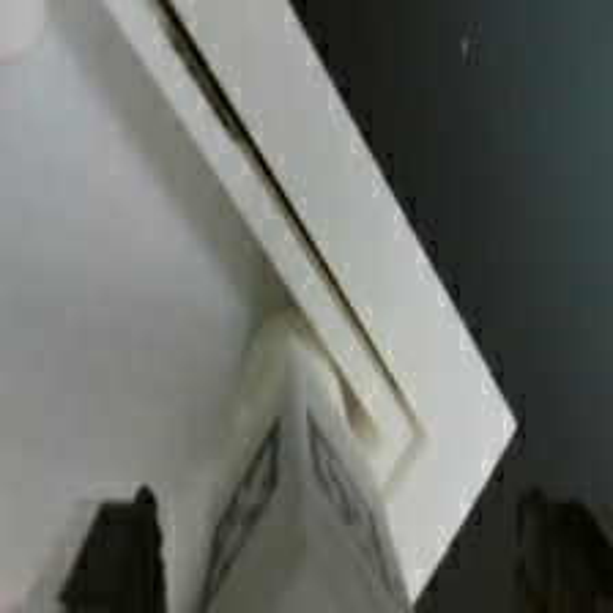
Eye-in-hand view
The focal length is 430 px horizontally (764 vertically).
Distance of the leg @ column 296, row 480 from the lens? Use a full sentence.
In camera coordinates, the leg @ column 296, row 480 has a depth of 70 mm.
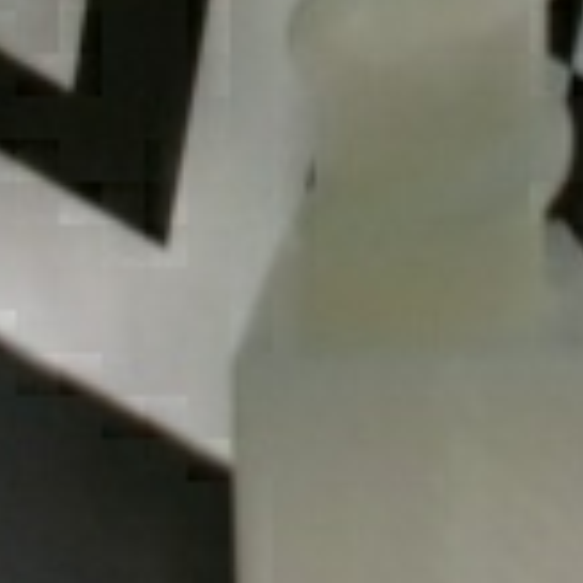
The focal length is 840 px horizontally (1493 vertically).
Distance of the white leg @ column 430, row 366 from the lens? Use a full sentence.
In camera coordinates, the white leg @ column 430, row 366 has a depth of 62 mm.
